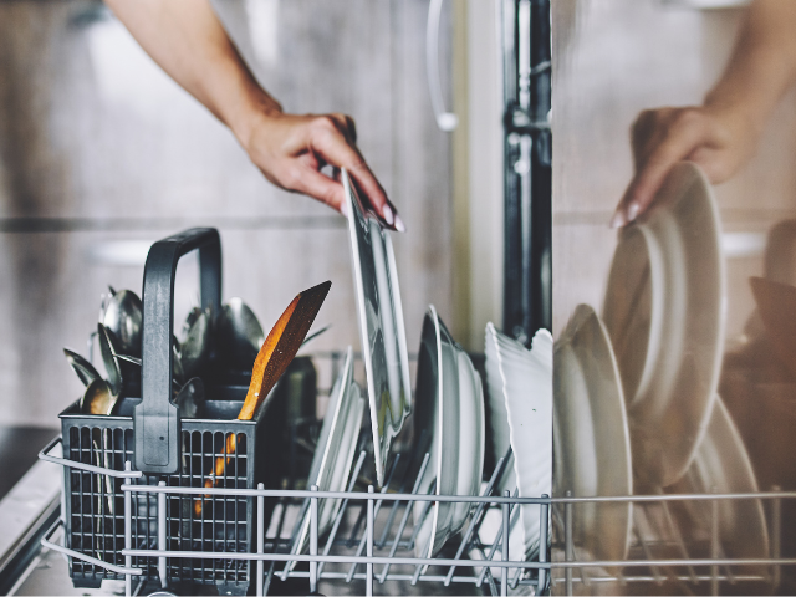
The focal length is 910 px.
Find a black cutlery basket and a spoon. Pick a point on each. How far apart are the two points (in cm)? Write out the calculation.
Black cutlery basket: at (169, 450), depth: about 56.7 cm
Spoon: at (110, 358), depth: about 62.3 cm
Offset in the image plane: about 7.7 cm
Depth offset = 62.3 - 56.7 = 5.6 cm
Distance = sqrt(offset in the image plane^2 + depth offset^2) = sqrt(7.7^2 + 5.6^2) = 9.5 cm
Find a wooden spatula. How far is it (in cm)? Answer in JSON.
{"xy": [274, 363], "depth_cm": 60.0}
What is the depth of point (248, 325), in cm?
73.6
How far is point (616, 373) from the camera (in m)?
0.49
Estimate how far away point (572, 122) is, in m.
0.48
